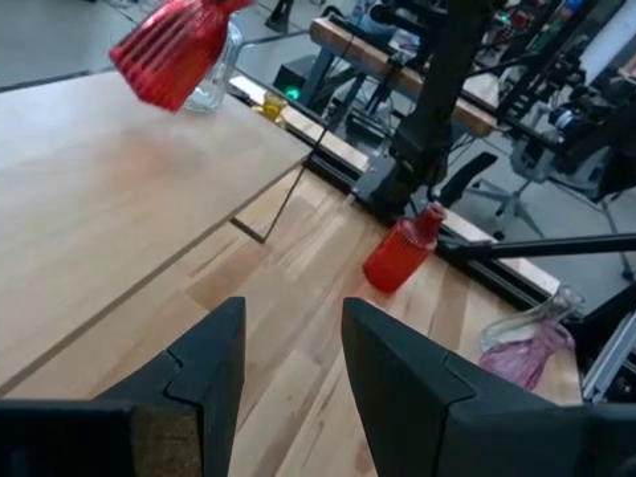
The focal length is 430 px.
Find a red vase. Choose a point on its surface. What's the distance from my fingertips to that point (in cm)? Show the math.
Where the fingertips would meet: at (300, 317), depth ≈ 11.0 cm
Red vase: at (404, 251), depth ≈ 54.4 cm
Forward = object depth - fingertip depth = 54.4 - 11.0 = 43.4 cm
Right of the fingertips ≈ 17.2 cm
Down from the fingertips ≈ -0.8 cm
Straight-line distance = √(forward² + right² + down²) = √(43.4² + 17.2² + (-0.8)²) = 46.7 cm
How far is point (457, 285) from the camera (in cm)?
66.4
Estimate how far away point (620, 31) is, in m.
3.772
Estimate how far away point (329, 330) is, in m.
0.491
